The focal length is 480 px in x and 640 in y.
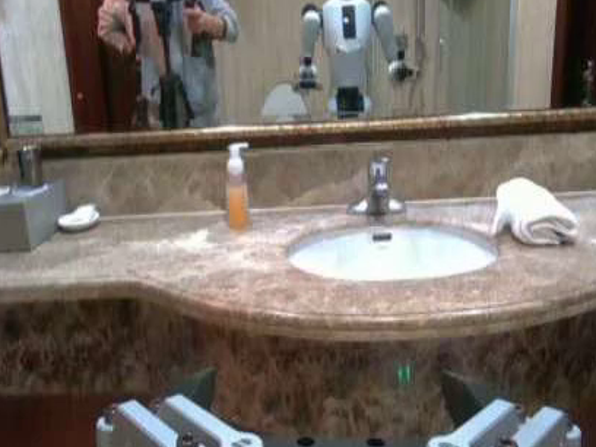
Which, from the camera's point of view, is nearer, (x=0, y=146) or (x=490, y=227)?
(x=490, y=227)

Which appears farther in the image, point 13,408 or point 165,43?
point 165,43

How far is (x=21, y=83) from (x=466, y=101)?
2731 mm

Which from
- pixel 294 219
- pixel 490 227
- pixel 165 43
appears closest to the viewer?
pixel 490 227

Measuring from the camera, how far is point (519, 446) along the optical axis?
0.123m

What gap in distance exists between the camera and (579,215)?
1.097 m

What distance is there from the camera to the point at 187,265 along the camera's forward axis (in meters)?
0.968

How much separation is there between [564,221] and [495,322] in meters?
0.311

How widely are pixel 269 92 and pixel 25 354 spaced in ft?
8.419

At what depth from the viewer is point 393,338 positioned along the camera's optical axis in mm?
744

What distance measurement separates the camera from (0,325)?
38.55 inches

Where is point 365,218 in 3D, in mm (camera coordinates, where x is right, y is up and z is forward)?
(171, 10, 1178)

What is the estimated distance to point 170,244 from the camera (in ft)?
3.565

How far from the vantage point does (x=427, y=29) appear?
3.349 metres

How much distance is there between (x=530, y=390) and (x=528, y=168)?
1.860 feet

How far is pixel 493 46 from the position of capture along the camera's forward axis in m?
2.910

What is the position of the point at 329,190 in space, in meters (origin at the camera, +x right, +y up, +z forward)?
(0.085, 0.066, 1.250)

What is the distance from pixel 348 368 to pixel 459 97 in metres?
2.948

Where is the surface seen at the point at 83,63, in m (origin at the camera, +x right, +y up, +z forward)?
(-1.043, 0.586, 2.307)

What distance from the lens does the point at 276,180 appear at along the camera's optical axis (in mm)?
1248

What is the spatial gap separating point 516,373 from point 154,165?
3.050 ft

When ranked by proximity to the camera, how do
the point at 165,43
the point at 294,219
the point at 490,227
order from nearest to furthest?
the point at 490,227, the point at 294,219, the point at 165,43
